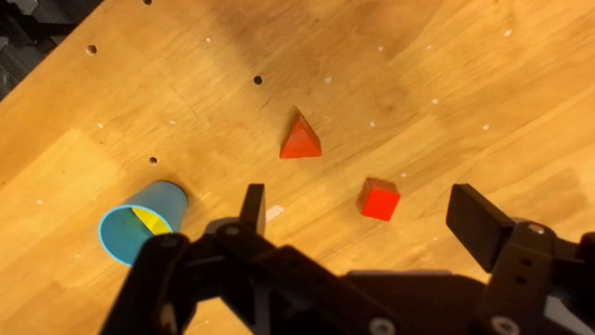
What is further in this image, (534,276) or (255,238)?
(255,238)

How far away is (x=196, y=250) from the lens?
4.31 inches

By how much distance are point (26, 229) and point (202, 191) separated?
254mm

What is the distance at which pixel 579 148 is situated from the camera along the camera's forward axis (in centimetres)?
42.7

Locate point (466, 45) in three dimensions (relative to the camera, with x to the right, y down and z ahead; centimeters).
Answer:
(18.7, -13.8, 38.2)

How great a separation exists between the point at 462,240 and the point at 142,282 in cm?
12.7

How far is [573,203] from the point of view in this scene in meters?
0.456

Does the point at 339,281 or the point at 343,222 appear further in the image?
the point at 343,222

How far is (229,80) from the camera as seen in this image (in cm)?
39.5

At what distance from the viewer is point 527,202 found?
1.495ft

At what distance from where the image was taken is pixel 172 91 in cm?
39.9

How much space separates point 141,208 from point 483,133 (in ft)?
1.350

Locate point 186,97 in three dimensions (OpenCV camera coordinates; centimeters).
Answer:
(-13.2, -8.4, 40.2)

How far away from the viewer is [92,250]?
1.582 ft

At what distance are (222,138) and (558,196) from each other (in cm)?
44.5

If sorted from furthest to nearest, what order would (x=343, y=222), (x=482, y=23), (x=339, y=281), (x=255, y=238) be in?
(x=343, y=222) > (x=482, y=23) > (x=255, y=238) > (x=339, y=281)

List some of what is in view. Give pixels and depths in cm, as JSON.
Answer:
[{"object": "red triangular block", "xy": [301, 142], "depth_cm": 38.1}, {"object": "red squarish block", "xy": [381, 204], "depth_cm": 42.3}]

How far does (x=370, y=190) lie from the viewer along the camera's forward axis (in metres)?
0.419
